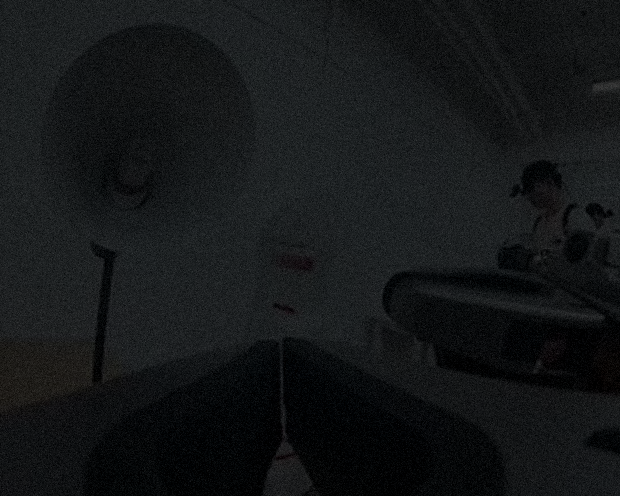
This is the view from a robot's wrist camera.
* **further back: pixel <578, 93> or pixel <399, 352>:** pixel <578, 93>
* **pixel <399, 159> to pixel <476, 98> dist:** 7 feet
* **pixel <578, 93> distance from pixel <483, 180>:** 6 feet
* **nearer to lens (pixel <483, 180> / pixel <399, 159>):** pixel <399, 159>
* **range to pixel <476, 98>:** 12 feet
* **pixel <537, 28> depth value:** 10 feet
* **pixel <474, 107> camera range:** 11 feet
